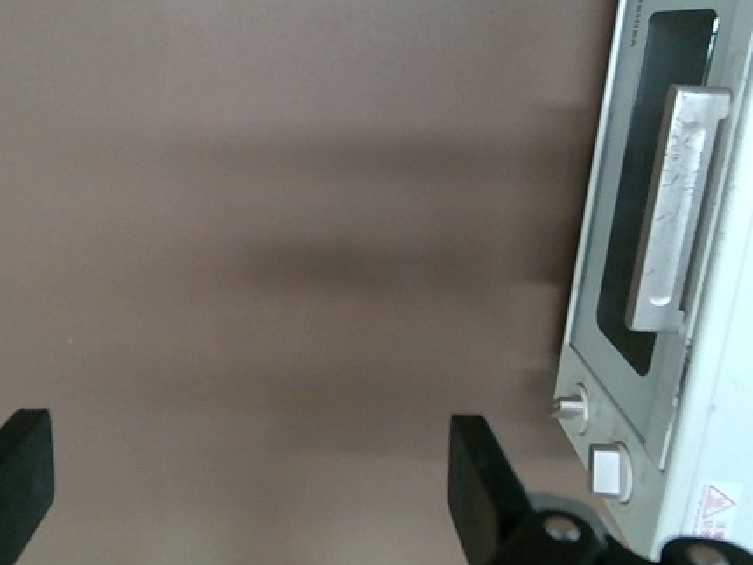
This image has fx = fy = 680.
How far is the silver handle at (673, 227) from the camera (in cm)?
36.2
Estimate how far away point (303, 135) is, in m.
0.543
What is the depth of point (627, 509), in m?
0.418
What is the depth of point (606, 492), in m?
0.424
